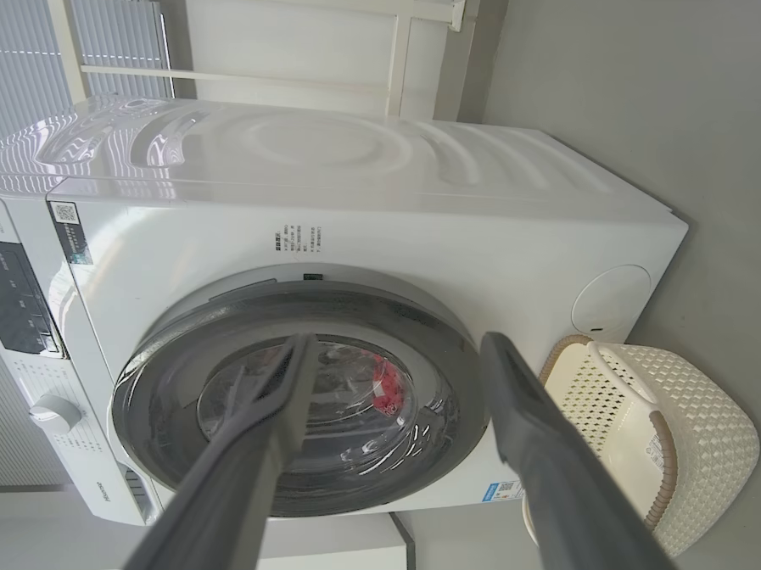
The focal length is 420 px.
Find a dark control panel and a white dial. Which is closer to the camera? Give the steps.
Dark control panel: pixel (4, 295), depth ≈ 42.8 cm
White dial: pixel (50, 414), depth ≈ 51.8 cm
Compare the depths: 42.8 < 51.8
Closer to the camera: dark control panel
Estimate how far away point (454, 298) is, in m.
0.497
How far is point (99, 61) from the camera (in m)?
1.194
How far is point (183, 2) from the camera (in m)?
1.136
